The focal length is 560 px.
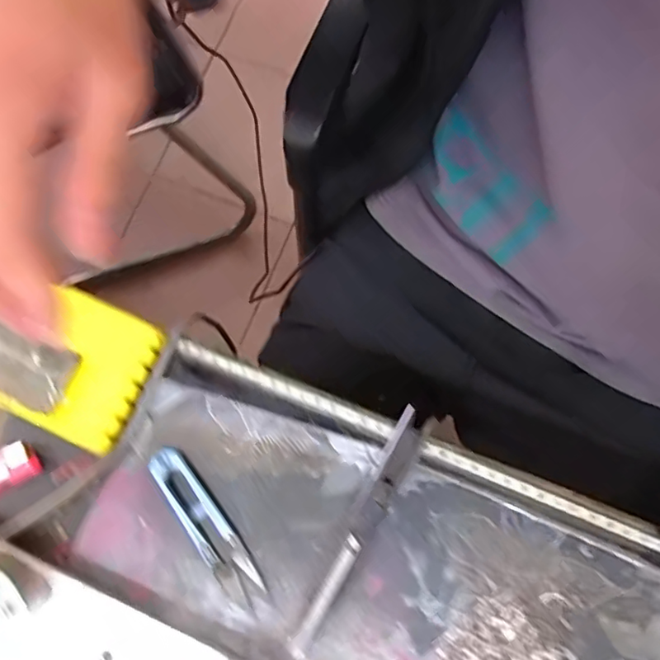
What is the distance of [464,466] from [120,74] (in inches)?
10.56

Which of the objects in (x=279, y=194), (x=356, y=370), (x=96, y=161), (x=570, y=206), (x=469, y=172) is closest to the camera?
(x=96, y=161)

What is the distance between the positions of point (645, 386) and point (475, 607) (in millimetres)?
226

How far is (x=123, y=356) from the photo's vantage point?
13.24 inches

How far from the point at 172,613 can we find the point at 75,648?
2.04 inches

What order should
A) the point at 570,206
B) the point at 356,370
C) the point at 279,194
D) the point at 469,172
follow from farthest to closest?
the point at 279,194 > the point at 356,370 > the point at 469,172 > the point at 570,206

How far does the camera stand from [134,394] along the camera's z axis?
13.30 inches

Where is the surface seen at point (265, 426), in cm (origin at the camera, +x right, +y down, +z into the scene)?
(-4.0, 5.9, 34.3)

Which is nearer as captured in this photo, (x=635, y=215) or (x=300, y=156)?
(x=635, y=215)

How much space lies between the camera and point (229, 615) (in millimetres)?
321

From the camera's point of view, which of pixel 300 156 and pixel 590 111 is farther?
pixel 300 156

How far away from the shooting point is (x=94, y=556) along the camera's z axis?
326mm

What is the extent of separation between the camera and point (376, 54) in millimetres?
370

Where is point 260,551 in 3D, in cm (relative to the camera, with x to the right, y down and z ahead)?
(-4.1, 12.9, 32.7)

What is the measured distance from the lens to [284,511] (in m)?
0.331

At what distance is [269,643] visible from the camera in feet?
1.032

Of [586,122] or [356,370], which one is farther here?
[356,370]

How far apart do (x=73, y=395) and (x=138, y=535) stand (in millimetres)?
92

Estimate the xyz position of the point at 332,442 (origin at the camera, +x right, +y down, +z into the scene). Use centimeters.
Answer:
(0.1, 6.7, 33.7)

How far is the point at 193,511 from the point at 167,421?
0.057m

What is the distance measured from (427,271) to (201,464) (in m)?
0.246

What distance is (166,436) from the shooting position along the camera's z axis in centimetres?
34.3

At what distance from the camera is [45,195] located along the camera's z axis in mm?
180
